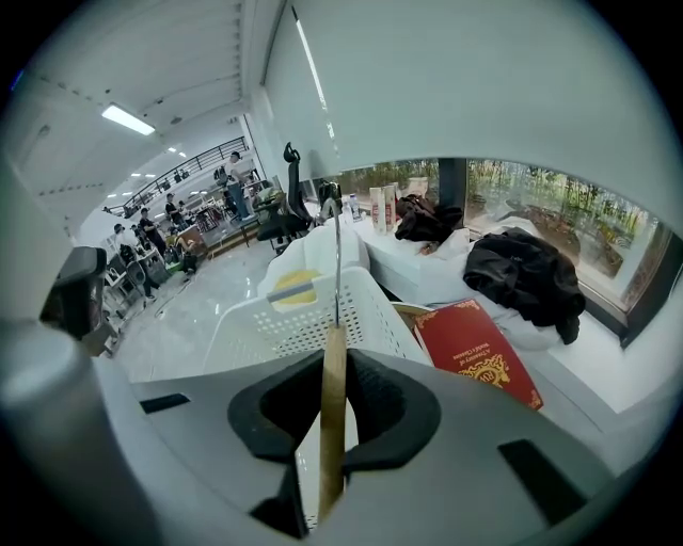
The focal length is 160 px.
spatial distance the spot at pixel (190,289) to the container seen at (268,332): 2.81 m
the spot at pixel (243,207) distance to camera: 3.45 m
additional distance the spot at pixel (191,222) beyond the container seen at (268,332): 3.58 m
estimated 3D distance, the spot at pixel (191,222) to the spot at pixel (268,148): 3.77 m
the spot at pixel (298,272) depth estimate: 1.21 m
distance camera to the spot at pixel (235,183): 3.14 m
